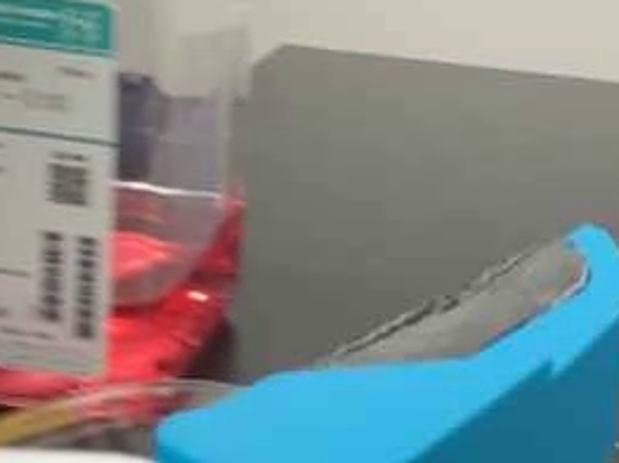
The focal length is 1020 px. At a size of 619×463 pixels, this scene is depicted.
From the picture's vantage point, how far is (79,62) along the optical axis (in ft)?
0.753

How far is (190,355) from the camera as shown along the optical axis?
289mm

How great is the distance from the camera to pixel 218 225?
284mm

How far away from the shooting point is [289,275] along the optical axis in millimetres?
345

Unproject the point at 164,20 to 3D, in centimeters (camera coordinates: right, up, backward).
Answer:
(-3.2, 4.7, -23.3)

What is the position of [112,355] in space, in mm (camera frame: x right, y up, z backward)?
(-45, -28, -256)

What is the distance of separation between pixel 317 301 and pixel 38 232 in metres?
0.107

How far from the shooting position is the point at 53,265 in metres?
0.249

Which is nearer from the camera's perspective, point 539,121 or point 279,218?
point 279,218

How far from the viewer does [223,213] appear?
0.938 feet

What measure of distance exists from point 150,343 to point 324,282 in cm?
8.9

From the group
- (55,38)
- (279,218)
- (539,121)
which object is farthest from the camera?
(539,121)

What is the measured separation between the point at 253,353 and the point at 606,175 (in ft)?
0.722

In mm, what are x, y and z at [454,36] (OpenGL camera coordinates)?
(152, 207, -1071)

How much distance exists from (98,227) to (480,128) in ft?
0.981

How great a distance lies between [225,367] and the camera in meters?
0.292

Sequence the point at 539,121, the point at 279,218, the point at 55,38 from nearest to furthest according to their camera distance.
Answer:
the point at 55,38 → the point at 279,218 → the point at 539,121

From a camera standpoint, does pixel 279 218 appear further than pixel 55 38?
Yes

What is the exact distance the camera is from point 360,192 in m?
0.418

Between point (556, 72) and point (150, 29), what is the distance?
0.891m

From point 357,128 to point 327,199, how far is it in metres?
0.096

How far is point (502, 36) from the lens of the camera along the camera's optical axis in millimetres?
1060
